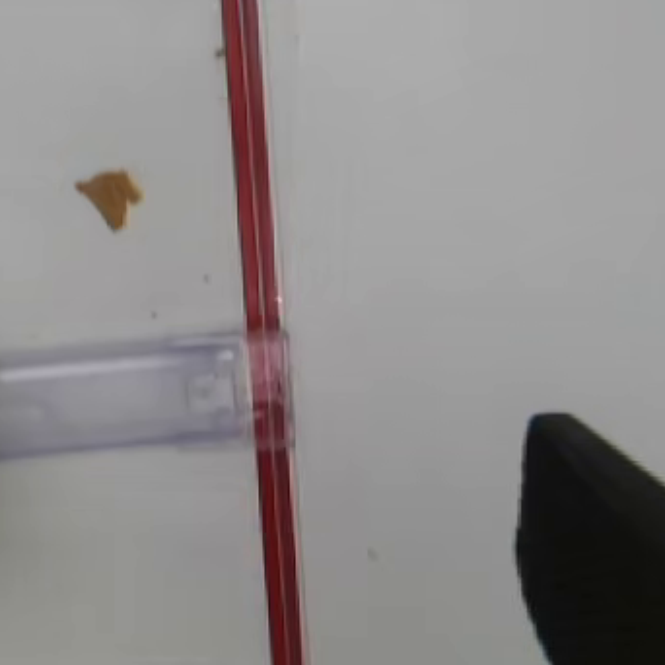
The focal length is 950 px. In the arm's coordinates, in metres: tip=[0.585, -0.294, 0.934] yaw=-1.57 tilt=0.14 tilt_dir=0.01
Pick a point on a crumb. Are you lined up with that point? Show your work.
Crumb: at (111, 189)
Where the gripper would land: (244, 206)
Gap right in the image ≈ -0.038 m
Gap up in the image ≈ 0.005 m
Image right, in the arm's axes = (cos(yaw), sin(yaw)) = (cos(-1.57), sin(-1.57)) = (0.001, -1.000)
Image up, in the arm's axes = (-sin(yaw), cos(yaw)) = (1.000, 0.001)
Move = gap right × image right + gap up × image up = -0.038 × (0.001, -1.000) + 0.005 × (1.000, 0.001) = (0.005, 0.038) m
New position = tip + move = (0.585, -0.294) + (0.005, 0.038) = (0.590, -0.256) m
Length of the move = √(0.005² + 0.038²) = 0.038 m
Lined up (within 0.02 m)? 0.038 ≥ 0.02, so no
